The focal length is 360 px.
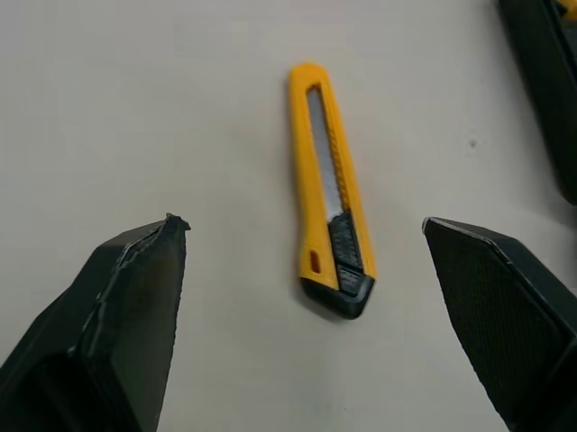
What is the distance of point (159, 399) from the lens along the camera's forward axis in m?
0.07

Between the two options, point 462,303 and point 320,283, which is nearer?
point 462,303

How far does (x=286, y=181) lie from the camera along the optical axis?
201 mm

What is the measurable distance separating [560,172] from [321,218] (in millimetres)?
145

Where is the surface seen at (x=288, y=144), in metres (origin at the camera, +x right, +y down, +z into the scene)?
(0.000, -0.041, 0.211)

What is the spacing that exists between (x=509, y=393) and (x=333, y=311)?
0.11 metres

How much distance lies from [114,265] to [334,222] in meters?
0.13

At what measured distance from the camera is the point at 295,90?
0.704 feet

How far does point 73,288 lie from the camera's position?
61 mm

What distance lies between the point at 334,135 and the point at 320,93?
0.112 ft

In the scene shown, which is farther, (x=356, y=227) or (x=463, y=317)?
(x=356, y=227)

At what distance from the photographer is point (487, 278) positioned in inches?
2.85

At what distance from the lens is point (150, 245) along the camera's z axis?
0.07 m

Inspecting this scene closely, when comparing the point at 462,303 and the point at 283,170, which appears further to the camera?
the point at 283,170

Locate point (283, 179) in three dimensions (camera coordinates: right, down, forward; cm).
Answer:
(-0.3, -1.9, 20.1)

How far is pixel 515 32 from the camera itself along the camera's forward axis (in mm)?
244

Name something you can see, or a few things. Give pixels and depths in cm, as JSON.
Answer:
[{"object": "dull metal blade", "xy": [325, 148], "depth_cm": 20.0}, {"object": "utility knife", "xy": [333, 225], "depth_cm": 17.9}]

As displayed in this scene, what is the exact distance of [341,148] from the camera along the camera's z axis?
0.20m
